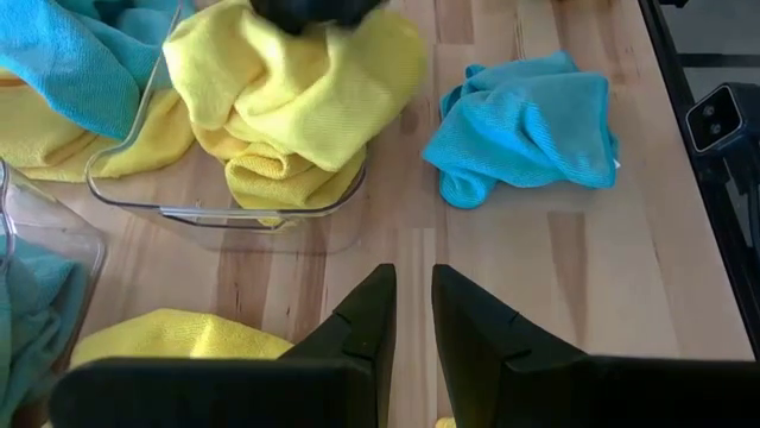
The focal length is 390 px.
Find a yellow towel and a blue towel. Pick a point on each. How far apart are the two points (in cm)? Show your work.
Yellow towel: pixel (291, 99), depth ≈ 24.7 cm
Blue towel: pixel (524, 136), depth ≈ 29.4 cm
Difference across the image ≈ 16.8 cm
Depth difference = 29.4 - 24.7 = 4.7 cm
Straight-line distance = √(difference across the image² + depth difference²) = √(16.8² + 4.7²) = 17.4 cm
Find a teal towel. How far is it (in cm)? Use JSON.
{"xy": [43, 278], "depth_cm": 27.7}
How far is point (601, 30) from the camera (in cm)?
40.6
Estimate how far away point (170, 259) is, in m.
0.314
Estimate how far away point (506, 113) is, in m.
0.291
